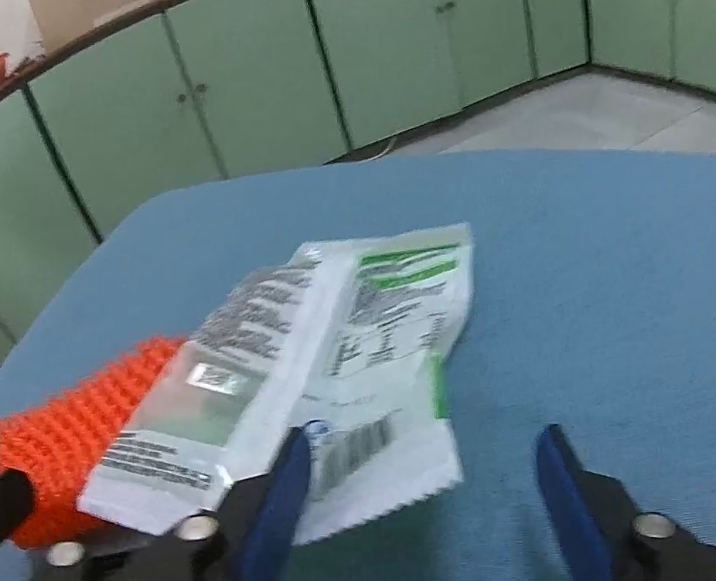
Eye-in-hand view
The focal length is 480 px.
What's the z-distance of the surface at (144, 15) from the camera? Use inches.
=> 42.1 in
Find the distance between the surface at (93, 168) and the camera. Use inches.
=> 47.0 in
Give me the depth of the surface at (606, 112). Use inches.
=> 62.0 in
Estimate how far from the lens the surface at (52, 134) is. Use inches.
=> 42.7 in
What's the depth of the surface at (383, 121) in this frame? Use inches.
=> 62.8 in
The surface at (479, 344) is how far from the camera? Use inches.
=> 7.3 in
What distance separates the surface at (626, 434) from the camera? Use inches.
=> 5.2 in
